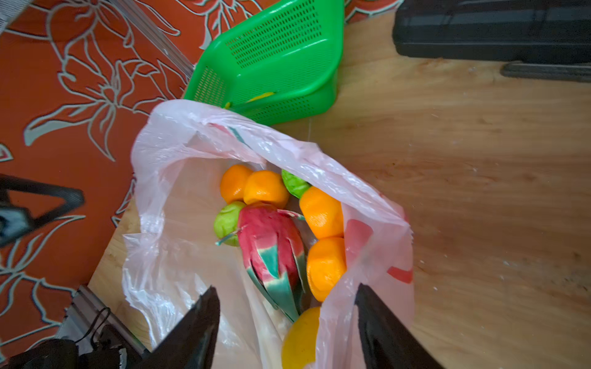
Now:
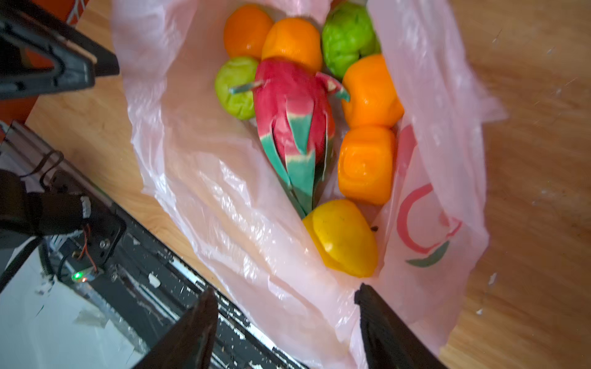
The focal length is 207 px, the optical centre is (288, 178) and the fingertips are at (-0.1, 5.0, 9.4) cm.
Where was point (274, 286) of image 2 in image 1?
out of view
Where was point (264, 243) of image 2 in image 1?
out of view
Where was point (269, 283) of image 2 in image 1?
out of view
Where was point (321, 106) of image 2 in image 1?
[284, 234]
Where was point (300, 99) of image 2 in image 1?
[266, 235]
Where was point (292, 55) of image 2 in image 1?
[262, 196]
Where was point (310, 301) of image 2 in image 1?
out of view
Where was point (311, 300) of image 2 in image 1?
out of view
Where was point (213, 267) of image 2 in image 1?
out of view
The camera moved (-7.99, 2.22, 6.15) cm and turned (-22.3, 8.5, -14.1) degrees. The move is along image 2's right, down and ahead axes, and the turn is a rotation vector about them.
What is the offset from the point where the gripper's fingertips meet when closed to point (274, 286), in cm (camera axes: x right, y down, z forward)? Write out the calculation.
Match in image 1: out of view, so can't triangulate
Estimated depth: about 18.2 cm
Right of the camera: about -1.2 cm
Down from the camera: about 8.9 cm
Offset = (right, down, depth) - fingertips = (-1.2, 8.9, 18.2) - (-0.1, 5.0, 9.4) = (-1.1, 3.9, 8.8) cm
Between the fingers? no
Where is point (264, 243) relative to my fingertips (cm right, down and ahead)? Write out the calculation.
Match in image 1: out of view, so can't triangulate
Estimated depth: about 18.5 cm
Right of the camera: about -2.2 cm
Down from the camera: about 5.4 cm
Offset = (right, down, depth) - fingertips = (-2.2, 5.4, 18.5) - (-0.1, 5.0, 9.4) = (-2.1, 0.4, 9.1) cm
Between the fingers? no
